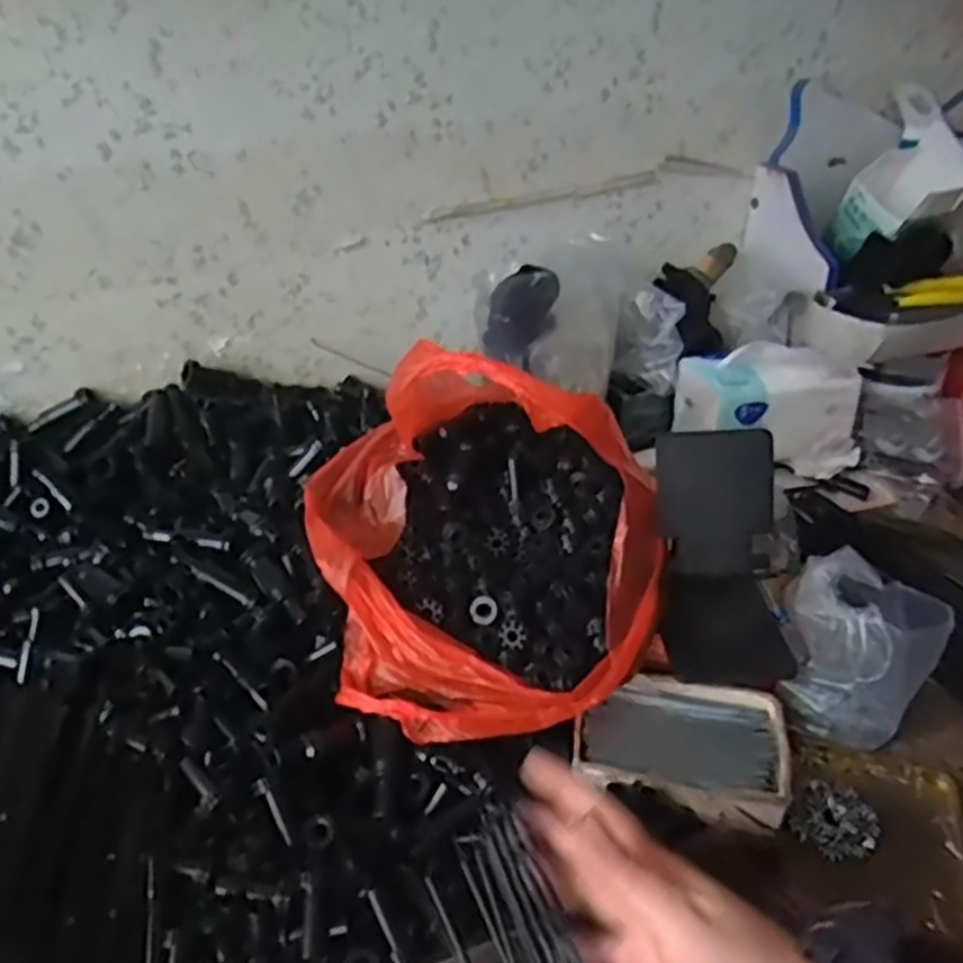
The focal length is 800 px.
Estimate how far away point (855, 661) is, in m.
0.508
